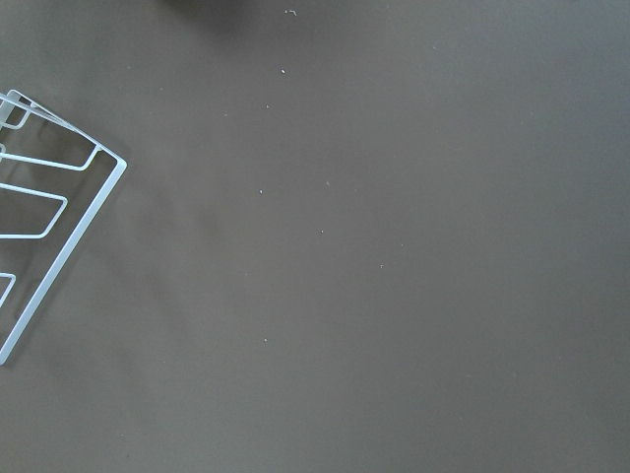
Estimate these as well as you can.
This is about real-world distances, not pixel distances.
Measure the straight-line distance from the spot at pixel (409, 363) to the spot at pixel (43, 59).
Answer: 17.3 inches
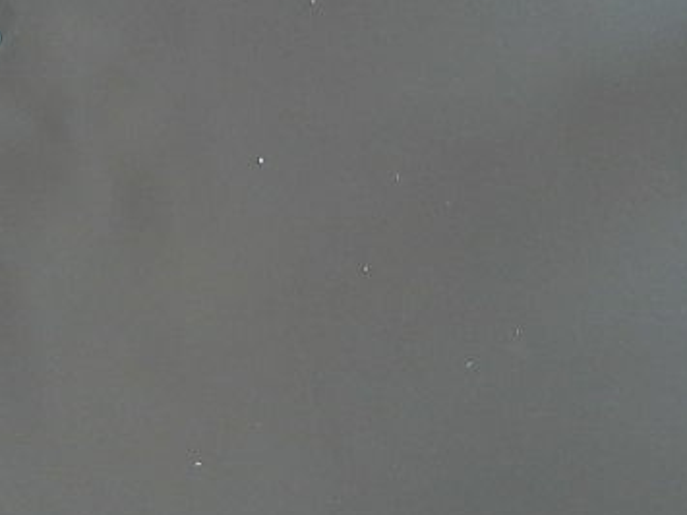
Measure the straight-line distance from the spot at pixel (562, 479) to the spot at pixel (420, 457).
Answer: 2.3 inches
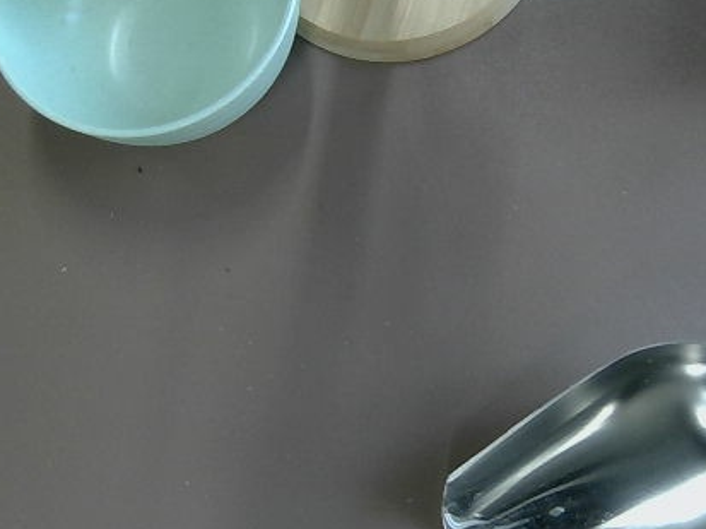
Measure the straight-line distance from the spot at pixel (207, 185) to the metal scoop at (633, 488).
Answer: 9.1 inches
